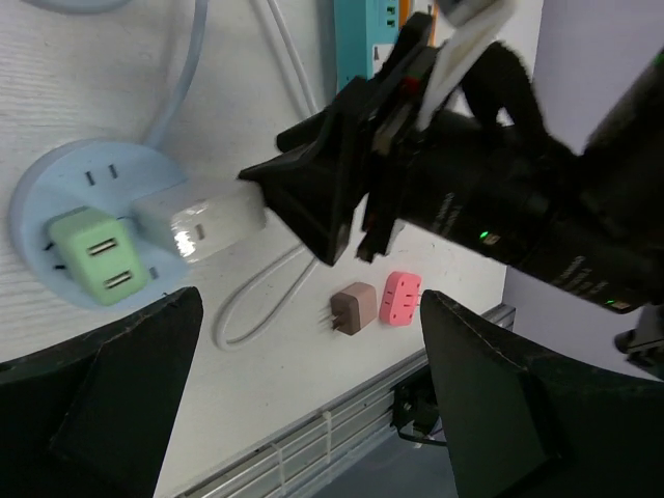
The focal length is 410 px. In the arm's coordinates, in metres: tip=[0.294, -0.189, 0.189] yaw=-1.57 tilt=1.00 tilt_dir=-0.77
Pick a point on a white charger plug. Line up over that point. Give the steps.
White charger plug: pixel (199, 217)
Spot straight below the gripper: (181, 255)
Offset right in the picture ≈ 0.010 m
Offset up in the picture ≈ 0.020 m
Picture right, in the arm's axes = (cos(yaw), sin(yaw)) = (cos(-1.57), sin(-1.57)) = (0.001, -1.000)
Picture up, in the arm's axes = (-sin(yaw), cos(yaw)) = (1.000, 0.001)
Move = offset right × picture right + offset up × picture up = 0.010 × (0.001, -1.000) + 0.020 × (1.000, 0.001) = (0.020, -0.010) m
Goal = tip + move = (0.294, -0.189) + (0.020, -0.010) = (0.314, -0.199) m
Distance to move = √(0.020² + (-0.010)²) = 0.022 m
Lined up already (within 0.02 m)? 0.022 ≥ 0.02, so no
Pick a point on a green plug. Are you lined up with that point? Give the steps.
Green plug: pixel (93, 243)
Spot straight below the gripper: (181, 255)
Offset right in the picture ≈ -0.032 m
Offset up in the picture ≈ 0.007 m
Picture right, in the arm's axes = (cos(yaw), sin(yaw)) = (cos(-1.57), sin(-1.57)) = (0.001, -1.000)
Picture up, in the arm's axes = (-sin(yaw), cos(yaw)) = (1.000, 0.001)
Move = offset right × picture right + offset up × picture up = -0.032 × (0.001, -1.000) + 0.007 × (1.000, 0.001) = (0.007, 0.032) m
Goal = tip + move = (0.294, -0.189) + (0.007, 0.032) = (0.301, -0.157) m
Distance to move = √(0.007² + 0.032²) = 0.033 m
Lined up (within 0.02 m)? 0.033 ≥ 0.02, so no
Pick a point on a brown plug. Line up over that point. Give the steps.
Brown plug: pixel (354, 305)
Spot straight below the gripper: (181, 255)
Offset right in the picture ≈ 0.203 m
Offset up in the picture ≈ -0.096 m
Picture right, in the arm's axes = (cos(yaw), sin(yaw)) = (cos(-1.57), sin(-1.57)) = (0.001, -1.000)
Picture up, in the arm's axes = (-sin(yaw), cos(yaw)) = (1.000, 0.001)
Move = offset right × picture right + offset up × picture up = 0.203 × (0.001, -1.000) + (-0.096) × (1.000, 0.001) = (-0.096, -0.203) m
Goal = tip + move = (0.294, -0.189) + (-0.096, -0.203) = (0.198, -0.392) m
Distance to move = √((-0.096)² + (-0.203)²) = 0.225 m
Lined up already (within 0.02 m)? 0.225 ≥ 0.02, so no
